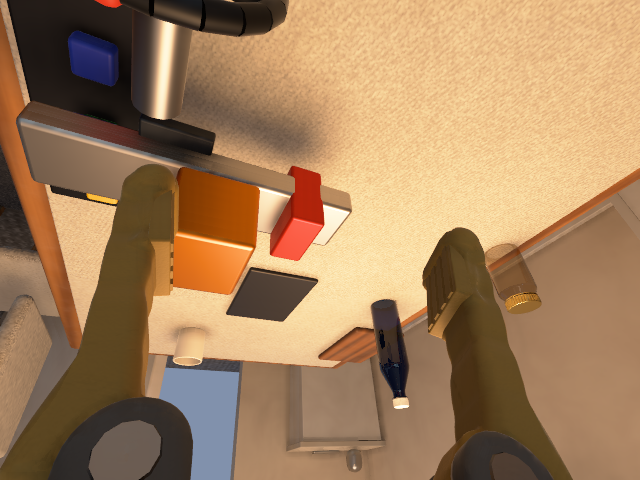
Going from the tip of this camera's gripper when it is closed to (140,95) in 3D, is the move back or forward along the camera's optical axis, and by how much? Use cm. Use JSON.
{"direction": "forward", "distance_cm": 5.4}

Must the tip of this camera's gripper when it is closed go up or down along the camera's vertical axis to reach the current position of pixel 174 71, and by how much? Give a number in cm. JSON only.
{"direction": "up", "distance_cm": 8.6}

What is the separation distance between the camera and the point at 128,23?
1.112 feet

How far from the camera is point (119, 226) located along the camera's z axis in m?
0.094

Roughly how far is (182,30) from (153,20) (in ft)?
0.043

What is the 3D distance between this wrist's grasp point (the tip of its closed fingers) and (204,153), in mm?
260

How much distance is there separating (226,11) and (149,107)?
90mm

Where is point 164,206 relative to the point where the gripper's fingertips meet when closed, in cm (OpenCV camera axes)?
(-4.5, -0.5, -3.2)

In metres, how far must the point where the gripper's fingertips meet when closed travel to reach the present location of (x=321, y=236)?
0.303

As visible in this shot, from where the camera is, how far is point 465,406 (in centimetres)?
8.5

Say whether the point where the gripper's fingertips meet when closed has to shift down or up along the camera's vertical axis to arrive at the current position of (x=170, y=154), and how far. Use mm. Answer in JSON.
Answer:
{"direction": "up", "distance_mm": 79}

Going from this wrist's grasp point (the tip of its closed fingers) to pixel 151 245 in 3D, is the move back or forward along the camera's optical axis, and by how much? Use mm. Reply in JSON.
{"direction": "back", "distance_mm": 45}

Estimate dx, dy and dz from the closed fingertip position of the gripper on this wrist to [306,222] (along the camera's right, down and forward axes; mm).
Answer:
(-12, -14, 229)

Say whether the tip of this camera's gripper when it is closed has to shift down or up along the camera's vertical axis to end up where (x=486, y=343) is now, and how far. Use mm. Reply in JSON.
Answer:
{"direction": "down", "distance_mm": 33}

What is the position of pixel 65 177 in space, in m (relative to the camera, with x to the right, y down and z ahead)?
(-0.253, -0.062, 0.337)

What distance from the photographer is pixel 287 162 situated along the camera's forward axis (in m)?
0.496

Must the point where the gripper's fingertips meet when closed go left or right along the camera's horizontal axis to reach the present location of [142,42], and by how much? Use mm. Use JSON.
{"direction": "left", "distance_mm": 85}

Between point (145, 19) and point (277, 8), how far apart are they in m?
0.064

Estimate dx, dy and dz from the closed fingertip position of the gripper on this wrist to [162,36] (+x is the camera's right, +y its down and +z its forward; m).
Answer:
(-0.074, -0.094, 0.029)

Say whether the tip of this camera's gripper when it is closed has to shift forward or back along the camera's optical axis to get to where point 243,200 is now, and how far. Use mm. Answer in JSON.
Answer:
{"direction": "forward", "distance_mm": 191}
